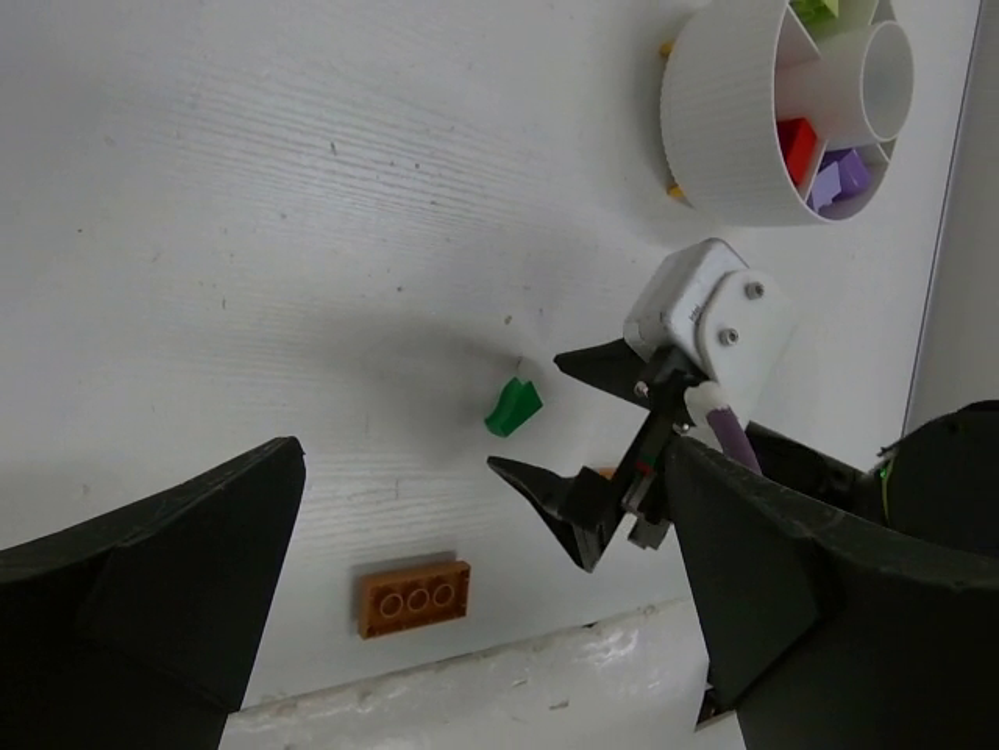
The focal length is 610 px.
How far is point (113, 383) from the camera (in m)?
0.248
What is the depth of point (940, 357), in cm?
74.2
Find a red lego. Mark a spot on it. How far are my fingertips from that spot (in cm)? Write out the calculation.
Where the fingertips would meet: pixel (480, 450), depth ≈ 14.9 cm
Red lego: pixel (799, 141), depth ≈ 34.0 cm
Forward = object depth − fingertip depth = 34.0 − 14.9 = 19.1 cm
Right of the fingertips ≈ 17.2 cm
Down from the fingertips ≈ -15.2 cm
Total distance = √(forward² + right² + down²) = √(19.1² + 17.2² + (-15.2)²) = 29.9 cm
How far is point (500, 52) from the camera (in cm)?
32.7
